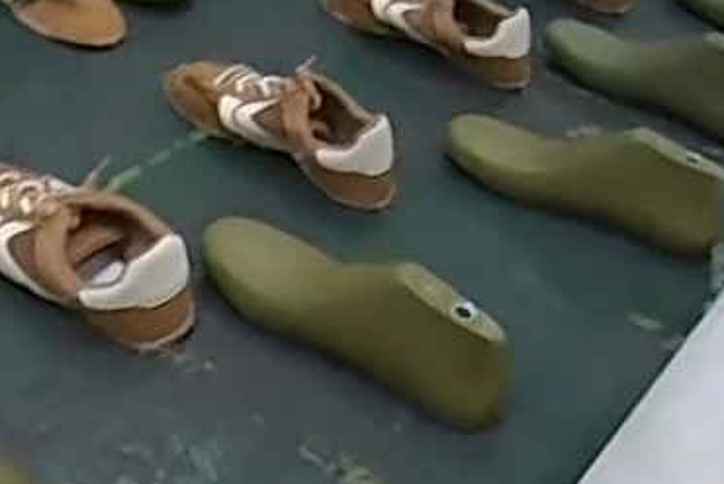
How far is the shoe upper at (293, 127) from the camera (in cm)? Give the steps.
Opposite edges: (169, 71), (394, 191)
Real span ~ 21.2 cm
Span in pixels = sqrt((394 - 169)**2 + (191 - 71)**2) = 255 px
Focal length ~ 1150 px
Depth = focal length * real span / span in pixels = 1150 * 21.2 / 255 = 95.6 cm
